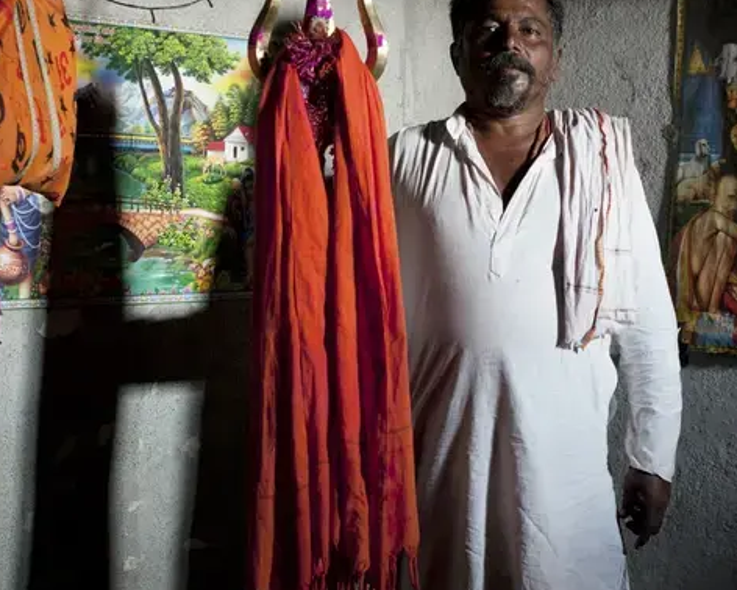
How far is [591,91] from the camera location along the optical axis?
2.20m

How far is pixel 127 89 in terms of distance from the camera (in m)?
1.89

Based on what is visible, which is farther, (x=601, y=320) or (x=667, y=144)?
(x=667, y=144)

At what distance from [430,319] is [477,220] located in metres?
0.21

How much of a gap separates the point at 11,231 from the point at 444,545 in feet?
3.52

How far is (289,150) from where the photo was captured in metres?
1.43

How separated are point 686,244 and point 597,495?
2.38ft

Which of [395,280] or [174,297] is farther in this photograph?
[174,297]

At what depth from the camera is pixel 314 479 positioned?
144 cm

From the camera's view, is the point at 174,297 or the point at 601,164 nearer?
the point at 601,164

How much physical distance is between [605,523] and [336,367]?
0.59 meters

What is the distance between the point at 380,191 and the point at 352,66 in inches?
8.7

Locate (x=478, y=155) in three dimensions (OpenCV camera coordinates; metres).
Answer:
(0.21, -0.27, 1.61)

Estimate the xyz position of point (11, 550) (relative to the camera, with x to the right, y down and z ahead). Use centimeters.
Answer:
(-75, 53, 185)

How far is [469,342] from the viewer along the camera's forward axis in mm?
1551

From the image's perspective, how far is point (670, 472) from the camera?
163 centimetres

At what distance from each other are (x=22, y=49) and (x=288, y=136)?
1.41ft

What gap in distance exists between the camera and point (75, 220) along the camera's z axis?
1.86 m

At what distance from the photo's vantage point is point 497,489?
5.09ft

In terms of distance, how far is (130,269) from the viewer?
1939mm

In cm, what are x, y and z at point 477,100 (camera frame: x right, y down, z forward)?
(22, -39, 166)
